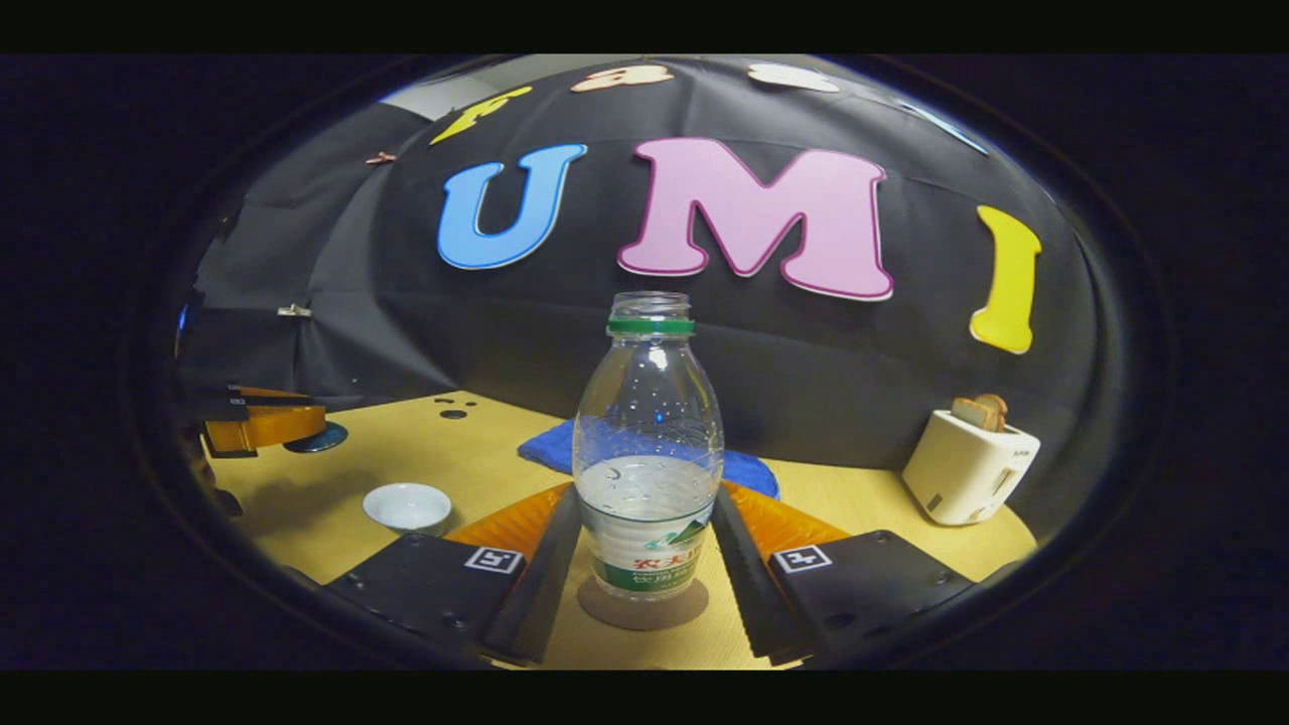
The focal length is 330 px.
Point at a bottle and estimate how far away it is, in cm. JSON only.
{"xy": [647, 429], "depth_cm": 11.4}
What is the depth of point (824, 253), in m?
0.426
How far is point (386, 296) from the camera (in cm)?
61.8
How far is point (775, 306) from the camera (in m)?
0.481
